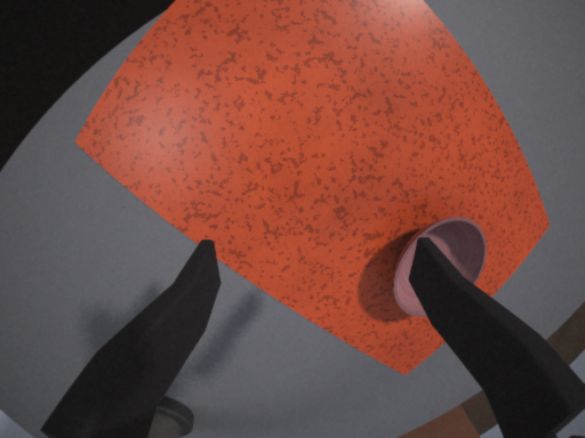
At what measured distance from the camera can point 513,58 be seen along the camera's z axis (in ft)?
0.619

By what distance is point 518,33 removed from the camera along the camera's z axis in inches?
7.04

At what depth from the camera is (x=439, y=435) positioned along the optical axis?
1743 millimetres

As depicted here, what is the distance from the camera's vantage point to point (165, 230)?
21.4 cm

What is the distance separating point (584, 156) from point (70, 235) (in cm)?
60.5

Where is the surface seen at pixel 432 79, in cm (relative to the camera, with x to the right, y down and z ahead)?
(11.2, -11.2, 19.2)

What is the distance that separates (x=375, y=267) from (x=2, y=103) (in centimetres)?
69.0

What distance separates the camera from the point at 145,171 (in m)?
0.195

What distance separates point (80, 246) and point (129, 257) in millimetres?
53

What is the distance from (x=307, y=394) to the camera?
30.5 cm

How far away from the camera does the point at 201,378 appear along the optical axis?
0.911 ft

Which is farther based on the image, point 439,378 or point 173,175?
point 439,378

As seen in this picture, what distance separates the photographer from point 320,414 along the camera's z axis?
1.073ft

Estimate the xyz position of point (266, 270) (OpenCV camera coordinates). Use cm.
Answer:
(-2.1, 4.3, 23.5)

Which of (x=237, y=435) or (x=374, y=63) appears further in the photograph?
(x=237, y=435)

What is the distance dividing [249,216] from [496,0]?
0.312m

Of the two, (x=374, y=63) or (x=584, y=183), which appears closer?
(x=374, y=63)

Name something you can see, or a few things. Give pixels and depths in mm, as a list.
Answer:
- bowl [454, 244]: 243 mm
